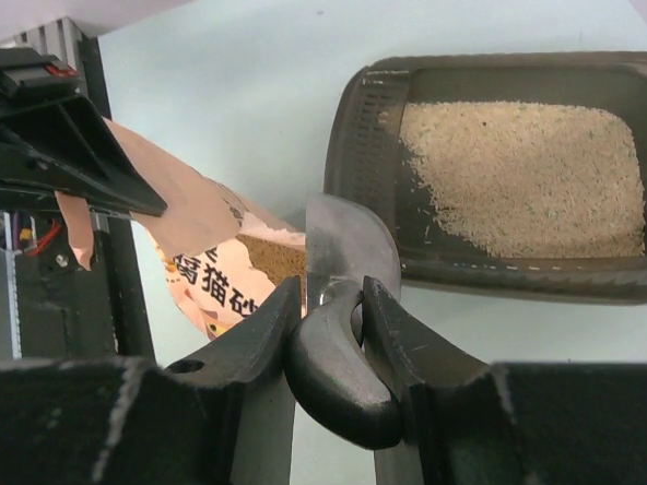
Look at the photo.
Operator: I'm trying to tell which is farther from the camera, point (103,317) or point (318,292).
Robot: point (103,317)
Operator: Say whether point (378,130) is located less than 31 cm from the camera that shot this. Return a boolean.
Robot: False
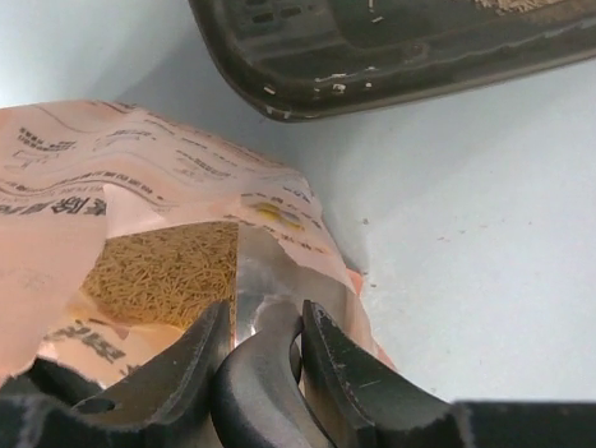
Operator: I'm trying to tell which is farther from the camera, point (423,365) or point (396,65).
Robot: point (423,365)
Operator: Say whether point (218,318) is located less than 30 cm from the camera that shot this. Return a boolean.
Robot: True
